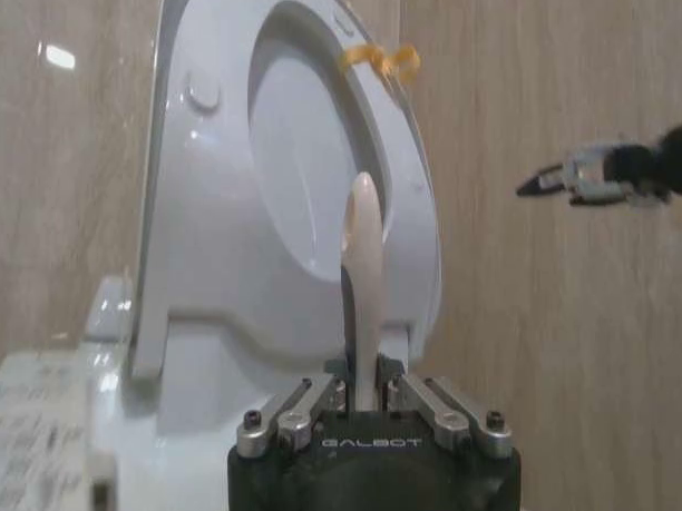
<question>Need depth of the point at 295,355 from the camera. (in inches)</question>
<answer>16.7</answer>
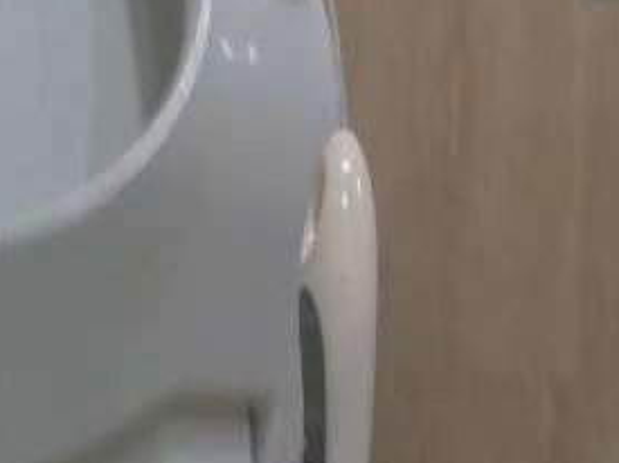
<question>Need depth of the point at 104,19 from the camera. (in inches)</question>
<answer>14.1</answer>
